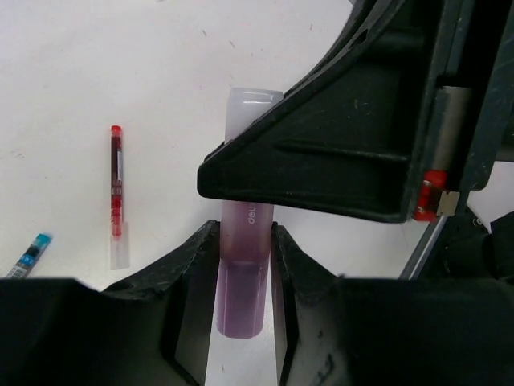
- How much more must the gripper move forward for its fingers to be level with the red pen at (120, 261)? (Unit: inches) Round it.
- around 2 in
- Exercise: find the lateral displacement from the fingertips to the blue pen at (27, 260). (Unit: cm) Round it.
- 18 cm to the left
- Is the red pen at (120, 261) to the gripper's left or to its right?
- left
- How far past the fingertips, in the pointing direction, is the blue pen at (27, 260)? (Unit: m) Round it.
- around 0.03 m
